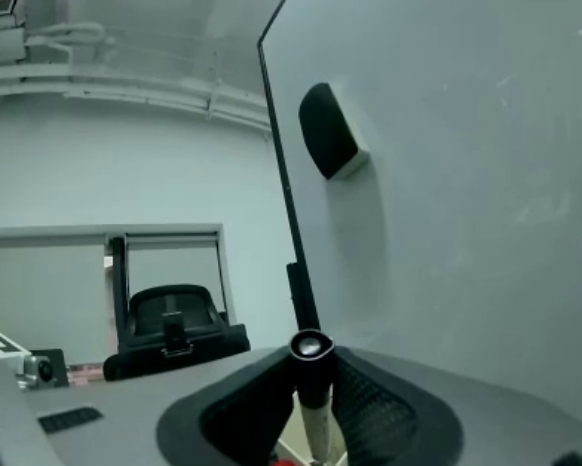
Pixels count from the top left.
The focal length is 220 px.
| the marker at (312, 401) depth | 9.8 cm |
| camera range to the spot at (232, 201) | 194.1 cm |
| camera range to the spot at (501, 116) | 10.3 cm |
